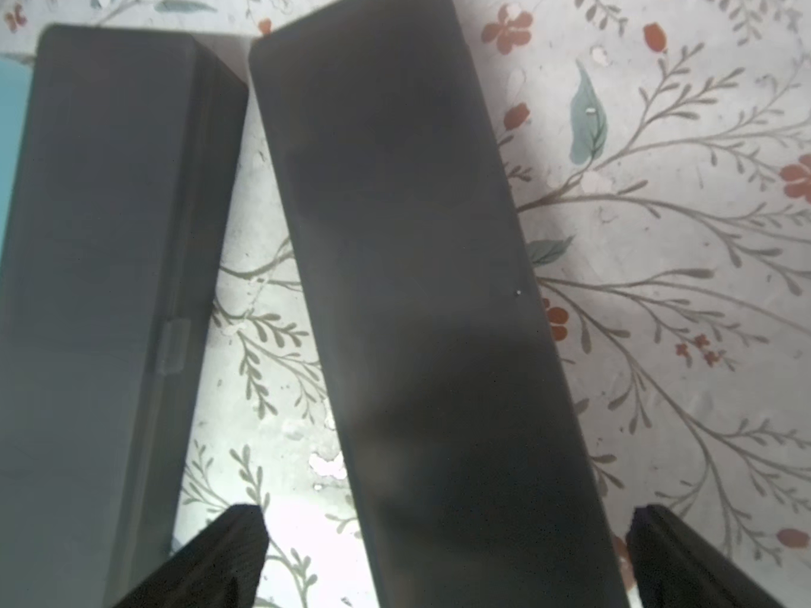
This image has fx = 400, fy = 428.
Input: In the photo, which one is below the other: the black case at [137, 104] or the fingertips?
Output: the fingertips
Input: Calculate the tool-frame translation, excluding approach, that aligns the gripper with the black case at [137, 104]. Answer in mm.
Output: left by 108 mm, then up by 85 mm
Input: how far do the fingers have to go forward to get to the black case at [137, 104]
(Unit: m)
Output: roughly 0.088 m
